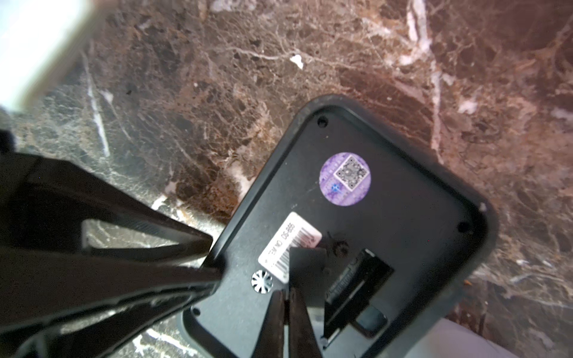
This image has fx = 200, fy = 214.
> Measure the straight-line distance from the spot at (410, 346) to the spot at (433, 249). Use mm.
~45mm.
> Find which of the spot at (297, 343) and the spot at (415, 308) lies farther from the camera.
The spot at (415, 308).
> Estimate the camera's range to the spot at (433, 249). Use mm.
~90mm.
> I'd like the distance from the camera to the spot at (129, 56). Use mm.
~143mm.
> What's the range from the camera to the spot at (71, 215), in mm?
~87mm.
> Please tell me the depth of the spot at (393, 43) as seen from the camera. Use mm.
~116mm.
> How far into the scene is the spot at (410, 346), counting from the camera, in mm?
~95mm.
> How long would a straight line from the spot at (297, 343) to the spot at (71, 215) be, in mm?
~106mm.
